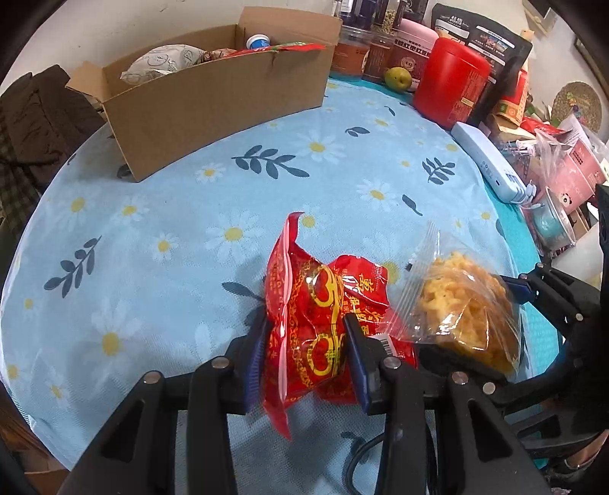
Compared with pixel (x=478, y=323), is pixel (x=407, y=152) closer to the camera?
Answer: no
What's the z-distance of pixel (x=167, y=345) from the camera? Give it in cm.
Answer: 10.8 cm
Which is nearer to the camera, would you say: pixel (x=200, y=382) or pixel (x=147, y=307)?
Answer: pixel (x=200, y=382)
